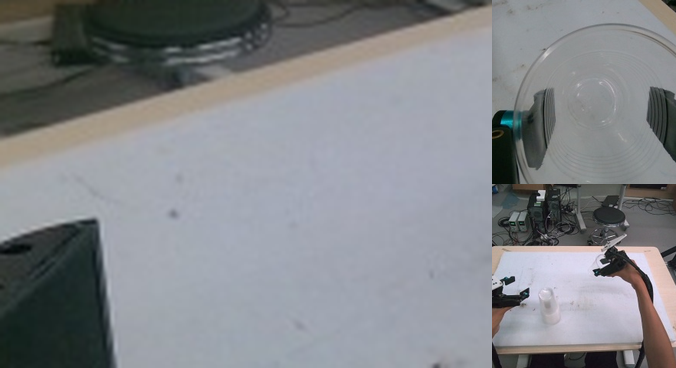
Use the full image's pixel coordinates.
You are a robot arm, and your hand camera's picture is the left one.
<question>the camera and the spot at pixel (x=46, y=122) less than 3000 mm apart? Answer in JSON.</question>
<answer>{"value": true}</answer>
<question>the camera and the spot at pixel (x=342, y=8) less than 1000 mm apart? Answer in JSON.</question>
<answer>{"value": false}</answer>
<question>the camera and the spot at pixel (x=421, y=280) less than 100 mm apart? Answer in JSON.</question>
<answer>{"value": false}</answer>
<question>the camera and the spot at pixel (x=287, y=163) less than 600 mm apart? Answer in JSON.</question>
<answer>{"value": true}</answer>
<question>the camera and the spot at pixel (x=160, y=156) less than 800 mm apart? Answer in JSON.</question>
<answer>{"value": true}</answer>
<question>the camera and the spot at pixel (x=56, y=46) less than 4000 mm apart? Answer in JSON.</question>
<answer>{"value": true}</answer>
